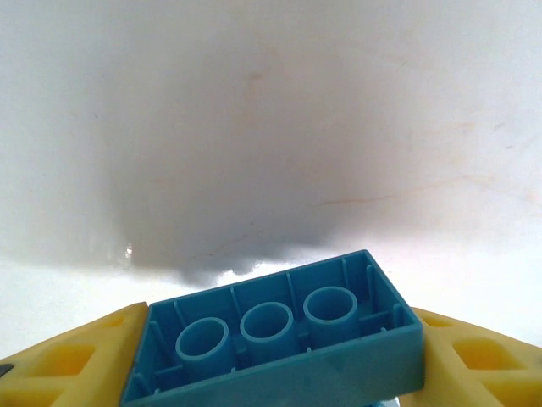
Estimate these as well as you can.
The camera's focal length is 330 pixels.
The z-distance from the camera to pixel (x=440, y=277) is 0.13m.
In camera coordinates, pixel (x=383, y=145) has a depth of 0.11m.
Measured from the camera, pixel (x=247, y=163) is 0.10m away.
